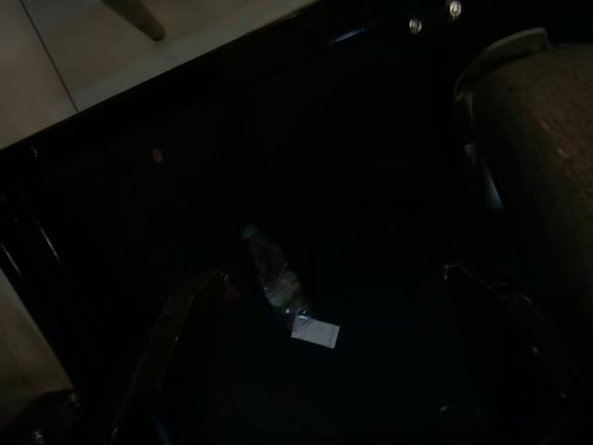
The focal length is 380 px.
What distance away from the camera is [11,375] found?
853mm

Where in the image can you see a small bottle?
(274, 278)

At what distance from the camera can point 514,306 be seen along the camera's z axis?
0.081 meters

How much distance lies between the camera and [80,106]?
0.693 m

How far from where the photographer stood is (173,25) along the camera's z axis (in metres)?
0.614

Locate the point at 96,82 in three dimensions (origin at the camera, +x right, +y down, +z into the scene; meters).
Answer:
(-0.368, -0.252, 0.678)

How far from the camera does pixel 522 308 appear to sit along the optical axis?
80mm

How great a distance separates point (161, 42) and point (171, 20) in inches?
1.55

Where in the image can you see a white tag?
(315, 331)

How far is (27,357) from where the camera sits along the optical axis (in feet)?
2.719

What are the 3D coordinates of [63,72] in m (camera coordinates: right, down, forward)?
(-0.431, -0.271, 0.681)

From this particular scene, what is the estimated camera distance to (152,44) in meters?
0.634

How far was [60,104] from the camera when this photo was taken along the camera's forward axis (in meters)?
0.701
